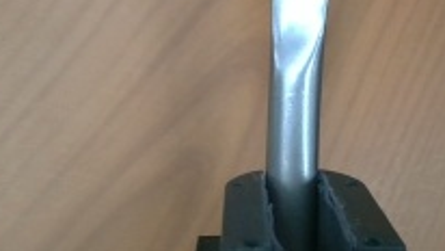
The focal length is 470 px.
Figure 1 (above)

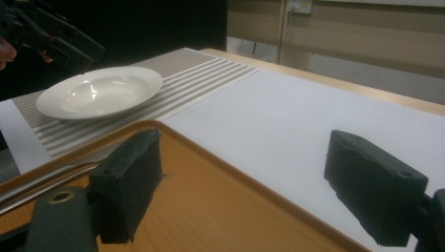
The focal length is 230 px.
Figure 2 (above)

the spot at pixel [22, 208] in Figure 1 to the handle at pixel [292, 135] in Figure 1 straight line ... 3.2 inches.
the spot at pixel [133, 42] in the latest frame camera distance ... 33.1 inches.
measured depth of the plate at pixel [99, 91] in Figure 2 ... 18.0 inches.
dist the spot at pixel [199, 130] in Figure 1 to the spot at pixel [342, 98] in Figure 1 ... 1.8 inches.
